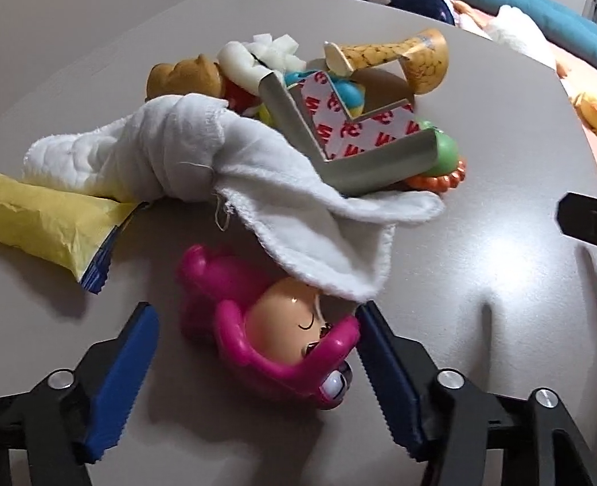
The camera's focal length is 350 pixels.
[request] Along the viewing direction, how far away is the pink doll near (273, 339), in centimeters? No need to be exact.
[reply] In camera coordinates, the pink doll near (273, 339) has a depth of 9 cm.
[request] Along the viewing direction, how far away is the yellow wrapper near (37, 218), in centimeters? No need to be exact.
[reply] In camera coordinates, the yellow wrapper near (37, 218) has a depth of 12 cm.
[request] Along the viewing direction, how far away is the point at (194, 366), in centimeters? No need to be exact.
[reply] In camera coordinates, the point at (194, 366) has a depth of 12 cm.
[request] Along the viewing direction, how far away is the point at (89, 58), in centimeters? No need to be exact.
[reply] In camera coordinates, the point at (89, 58) has a depth of 27 cm.
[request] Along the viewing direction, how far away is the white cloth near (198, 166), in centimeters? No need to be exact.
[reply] In camera coordinates, the white cloth near (198, 166) has a depth of 13 cm.
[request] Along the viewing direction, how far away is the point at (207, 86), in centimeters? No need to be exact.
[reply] In camera coordinates, the point at (207, 86) has a depth of 16 cm.
